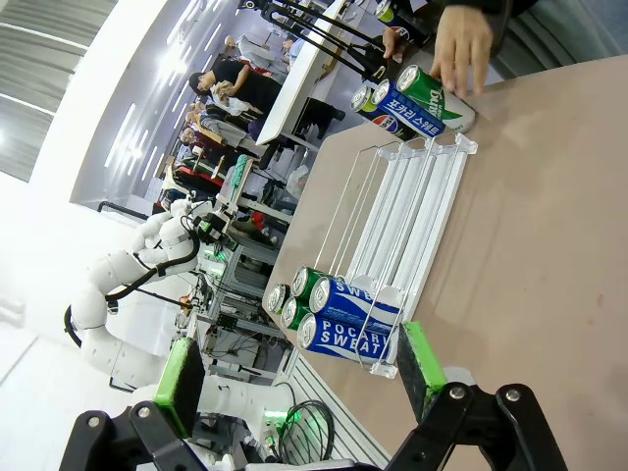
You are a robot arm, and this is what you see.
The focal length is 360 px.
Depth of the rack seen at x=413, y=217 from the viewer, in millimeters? 579 mm.
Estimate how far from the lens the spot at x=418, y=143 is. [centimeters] 64.3 cm.
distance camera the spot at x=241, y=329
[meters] 3.088 m.
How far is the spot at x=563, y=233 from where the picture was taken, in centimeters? 32.7 cm.
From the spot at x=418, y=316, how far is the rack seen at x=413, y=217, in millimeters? 171 mm.
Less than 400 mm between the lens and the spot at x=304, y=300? No.
